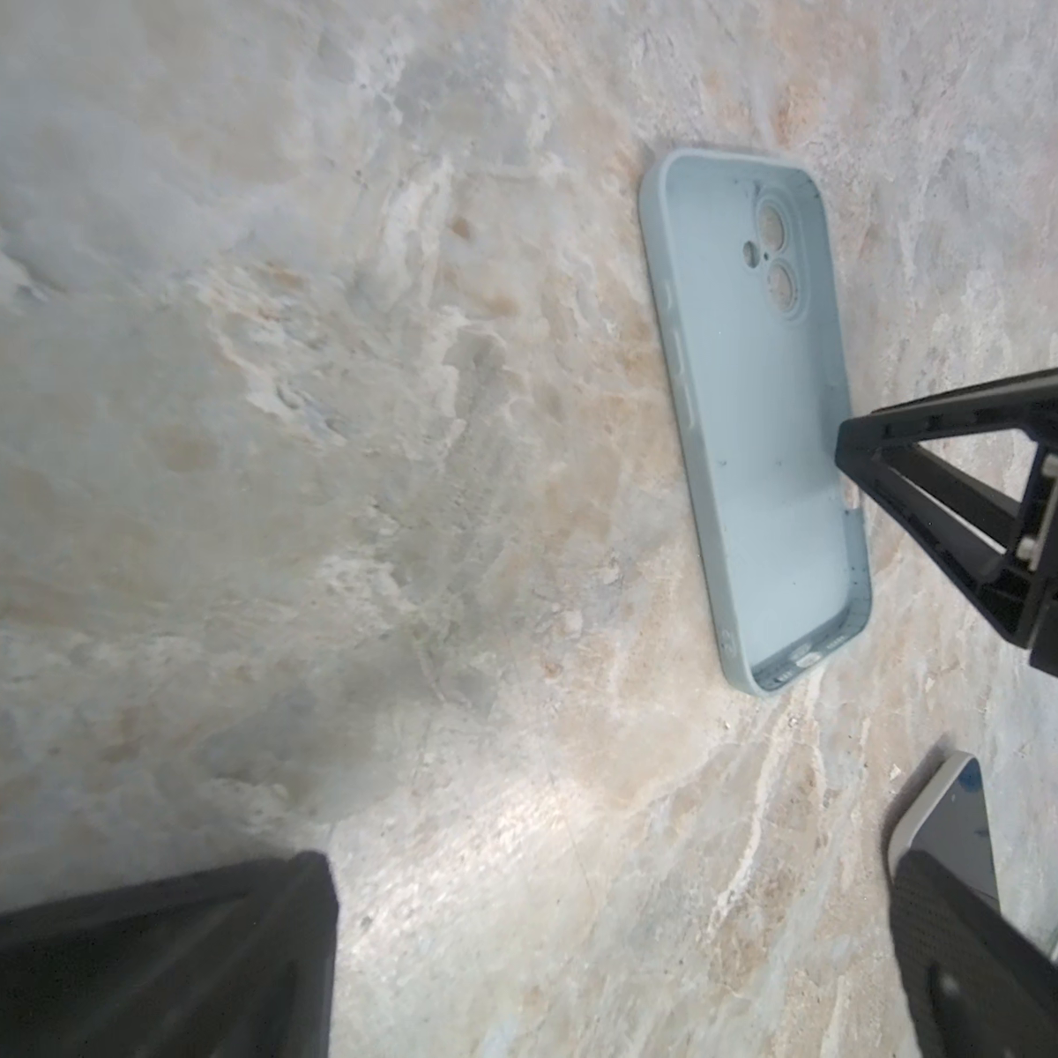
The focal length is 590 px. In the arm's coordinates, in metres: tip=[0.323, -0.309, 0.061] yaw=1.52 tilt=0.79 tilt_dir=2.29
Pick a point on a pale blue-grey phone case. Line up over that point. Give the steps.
Pale blue-grey phone case: at (729, 211)
Where the gripper would land: (476, 793)
Error right in the picture ≈ 0.082 m
Error up in the picture ≈ 0.153 m
Picture right, in the arm's axes = (cos(yaw), sin(yaw)) = (cos(1.52), sin(1.52)) = (0.051, 0.999)
Picture up, in the arm's axes = (-sin(yaw), cos(yaw)) = (-0.999, 0.051)
Move = error right · picture right + error up · picture up = 0.082 · (0.051, 0.999) + 0.153 · (-0.999, 0.051) = (-0.149, 0.090) m
Goal = tip + move = (0.323, -0.309) + (-0.149, 0.090) = (0.174, -0.219) m
Distance to move = √((-0.149)² + 0.090²) = 0.174 m
Already lined up (within 0.02 m)? 0.174 ≥ 0.02, so no
